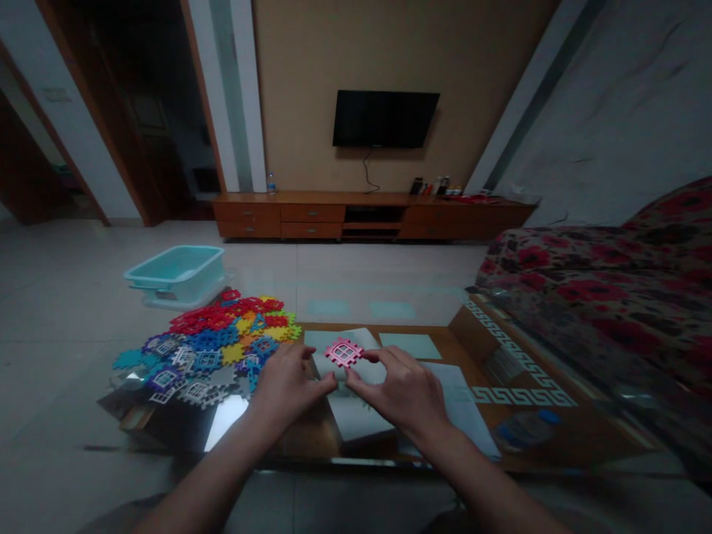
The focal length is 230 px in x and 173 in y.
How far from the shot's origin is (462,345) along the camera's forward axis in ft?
3.288

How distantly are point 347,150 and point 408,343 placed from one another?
197.4 centimetres

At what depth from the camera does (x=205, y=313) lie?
519 mm

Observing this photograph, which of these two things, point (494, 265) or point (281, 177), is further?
point (281, 177)

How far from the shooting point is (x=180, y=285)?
1.692ft

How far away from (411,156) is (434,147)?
183mm

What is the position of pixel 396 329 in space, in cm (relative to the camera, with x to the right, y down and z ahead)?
(16.9, 36.7, 108.7)

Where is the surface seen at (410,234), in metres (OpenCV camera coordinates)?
(0.422, -0.348, 2.004)

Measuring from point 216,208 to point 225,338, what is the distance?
165.9cm

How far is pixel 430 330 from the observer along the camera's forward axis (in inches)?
42.54

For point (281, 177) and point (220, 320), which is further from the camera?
point (281, 177)

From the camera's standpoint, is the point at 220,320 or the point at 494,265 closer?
the point at 220,320

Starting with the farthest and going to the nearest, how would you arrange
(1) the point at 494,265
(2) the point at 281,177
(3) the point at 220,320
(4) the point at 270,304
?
(2) the point at 281,177 → (1) the point at 494,265 → (4) the point at 270,304 → (3) the point at 220,320

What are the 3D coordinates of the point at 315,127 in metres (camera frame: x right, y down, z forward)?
(-0.303, -1.371, 1.679)

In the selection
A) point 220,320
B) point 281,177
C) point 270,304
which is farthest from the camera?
point 281,177

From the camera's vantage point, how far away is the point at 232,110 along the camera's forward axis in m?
1.426

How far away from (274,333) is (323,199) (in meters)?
1.727

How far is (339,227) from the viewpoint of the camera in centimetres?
197.6

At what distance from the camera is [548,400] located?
51.6 centimetres

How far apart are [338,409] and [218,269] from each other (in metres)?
0.603

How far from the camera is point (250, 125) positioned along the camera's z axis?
153.6cm

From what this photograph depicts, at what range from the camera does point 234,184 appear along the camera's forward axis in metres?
1.823

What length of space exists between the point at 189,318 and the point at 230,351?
0.525ft
